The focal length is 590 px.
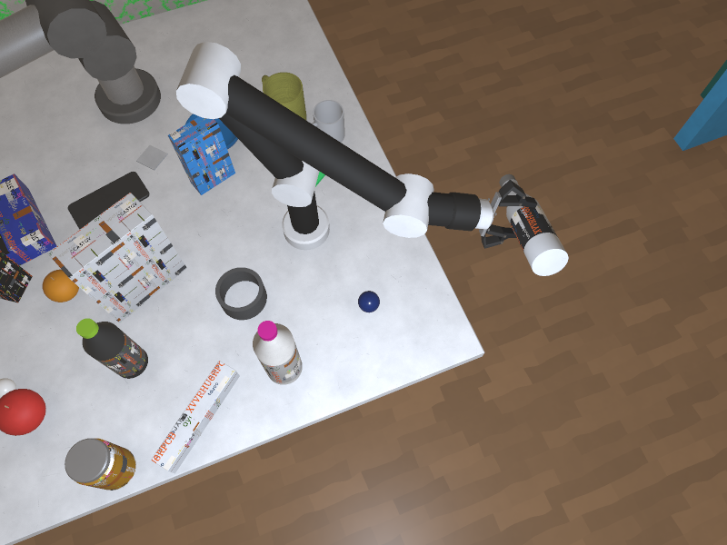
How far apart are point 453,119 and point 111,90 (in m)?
1.375

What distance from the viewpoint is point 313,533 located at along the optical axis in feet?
5.559

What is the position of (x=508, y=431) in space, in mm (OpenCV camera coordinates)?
(446, 490, 1812)

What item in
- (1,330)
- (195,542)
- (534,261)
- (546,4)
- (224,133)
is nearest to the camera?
(534,261)

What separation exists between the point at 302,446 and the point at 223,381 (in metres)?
0.807

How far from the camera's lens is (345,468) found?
1.769 meters

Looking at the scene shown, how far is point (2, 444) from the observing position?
1.060m

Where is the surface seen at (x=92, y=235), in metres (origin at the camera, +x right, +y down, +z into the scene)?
(-0.456, -0.062, 0.991)

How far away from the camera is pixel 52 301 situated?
3.858 ft

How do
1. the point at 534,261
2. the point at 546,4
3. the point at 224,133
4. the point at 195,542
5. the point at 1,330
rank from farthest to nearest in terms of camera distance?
the point at 546,4
the point at 195,542
the point at 224,133
the point at 1,330
the point at 534,261

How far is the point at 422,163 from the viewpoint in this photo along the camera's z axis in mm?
2224

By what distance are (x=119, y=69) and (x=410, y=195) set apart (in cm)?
71.5

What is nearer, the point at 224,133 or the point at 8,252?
the point at 8,252

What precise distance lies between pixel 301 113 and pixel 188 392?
25.41 inches

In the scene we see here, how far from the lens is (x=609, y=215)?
6.984ft

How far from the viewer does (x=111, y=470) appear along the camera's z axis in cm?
94.3

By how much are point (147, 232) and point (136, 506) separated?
41.94 inches

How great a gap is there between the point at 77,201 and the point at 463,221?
831 mm

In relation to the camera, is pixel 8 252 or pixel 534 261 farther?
pixel 8 252

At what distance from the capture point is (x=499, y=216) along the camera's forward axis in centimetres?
212.8

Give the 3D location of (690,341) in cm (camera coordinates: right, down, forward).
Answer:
(107.0, 22.8, 193.0)

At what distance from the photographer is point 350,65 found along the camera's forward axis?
242.7 centimetres
